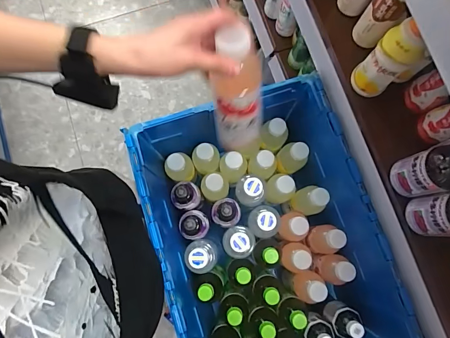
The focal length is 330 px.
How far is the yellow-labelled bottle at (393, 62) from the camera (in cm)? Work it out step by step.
Endpoints: (351, 87), (419, 32)
Physical span ≈ 15.0 cm
Span in the image = √((419 - 351)² + (87 - 32)²) = 87 px
Distance = focal length × physical span / span in the image = 330 × 15.0 / 87 = 56.9 cm
